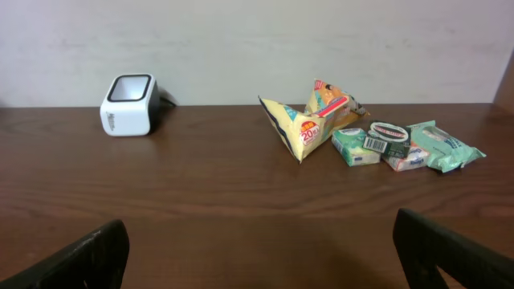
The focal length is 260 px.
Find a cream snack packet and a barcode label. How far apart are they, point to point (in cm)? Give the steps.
Cream snack packet: pixel (303, 128), depth ≈ 41.2 cm
Barcode label: pixel (373, 144), depth ≈ 39.4 cm
Gap across the image ≈ 10.6 cm
Depth gap = 41.2 − 39.4 = 1.8 cm
Distance = √(gap across the image² + depth gap²) = √(10.6² + 1.8²) = 10.8 cm
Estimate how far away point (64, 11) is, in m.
0.512
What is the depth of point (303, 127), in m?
0.412
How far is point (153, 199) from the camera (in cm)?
35.2
